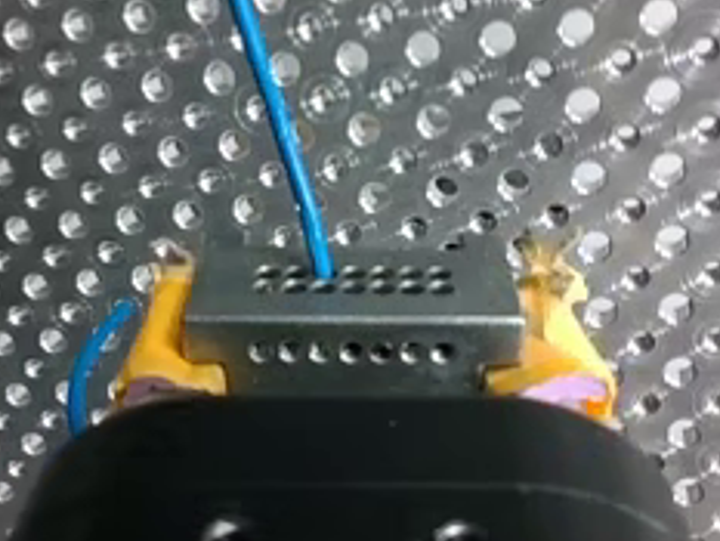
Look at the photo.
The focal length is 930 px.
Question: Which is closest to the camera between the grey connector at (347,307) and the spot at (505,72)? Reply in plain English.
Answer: Between the grey connector at (347,307) and the spot at (505,72), the lens is nearest to the grey connector at (347,307).

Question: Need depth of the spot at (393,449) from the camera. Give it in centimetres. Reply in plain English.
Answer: The spot at (393,449) is at a depth of 8.5 centimetres.

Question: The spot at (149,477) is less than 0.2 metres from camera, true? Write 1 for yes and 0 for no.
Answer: 1

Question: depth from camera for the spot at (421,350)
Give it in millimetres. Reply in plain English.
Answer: The range from the camera to the spot at (421,350) is 121 millimetres.

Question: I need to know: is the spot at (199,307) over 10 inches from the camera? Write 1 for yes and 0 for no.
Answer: 0

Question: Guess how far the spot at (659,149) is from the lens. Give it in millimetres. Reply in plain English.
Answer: The depth of the spot at (659,149) is 240 millimetres.

